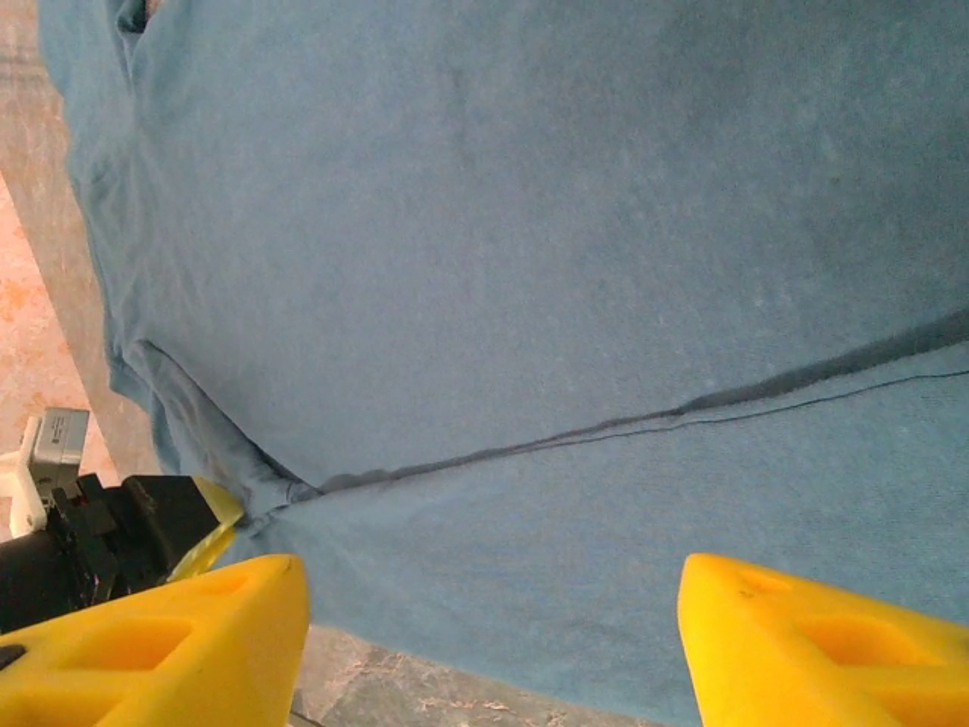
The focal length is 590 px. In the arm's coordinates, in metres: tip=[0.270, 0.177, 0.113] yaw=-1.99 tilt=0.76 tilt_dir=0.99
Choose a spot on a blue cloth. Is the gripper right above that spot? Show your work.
Blue cloth: at (421, 250)
Going straight down, the gripper lands at: (738, 400)
Error right in the image ≈ -0.125 m
Error up in the image ≈ 0.027 m
Image right, in the arm's axes = (cos(yaw), sin(yaw)) = (cos(-1.99), sin(-1.99)) = (-0.407, -0.913)
Image up, in the arm's axes = (-sin(yaw), cos(yaw)) = (0.913, -0.407)
Move = error right × image right + error up × image up = -0.125 × (-0.407, -0.913) + 0.027 × (0.913, -0.407) = (0.076, 0.103) m
Goal = tip + move = (0.270, 0.177) + (0.076, 0.103) = (0.346, 0.280) m
Length of the move = √(0.076² + 0.103²) = 0.128 m
Lined up (within 0.02 m)? 0.128 ≥ 0.02, so no
